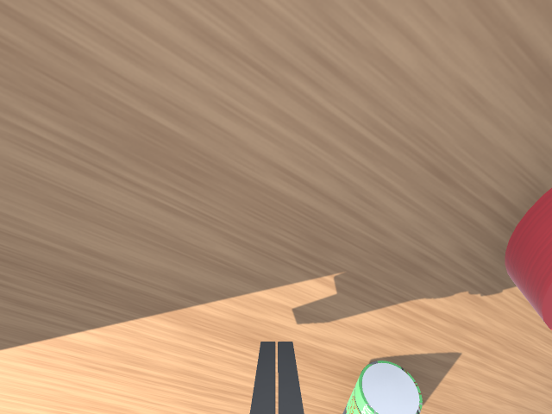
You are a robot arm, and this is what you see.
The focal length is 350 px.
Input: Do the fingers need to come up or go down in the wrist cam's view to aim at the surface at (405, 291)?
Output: Up.
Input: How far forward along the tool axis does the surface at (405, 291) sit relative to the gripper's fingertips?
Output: About 12 mm.
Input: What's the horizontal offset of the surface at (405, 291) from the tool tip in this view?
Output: Right: 47 mm.
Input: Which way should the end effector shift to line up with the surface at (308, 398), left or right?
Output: Right.
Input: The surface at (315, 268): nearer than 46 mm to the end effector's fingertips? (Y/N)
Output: Y.
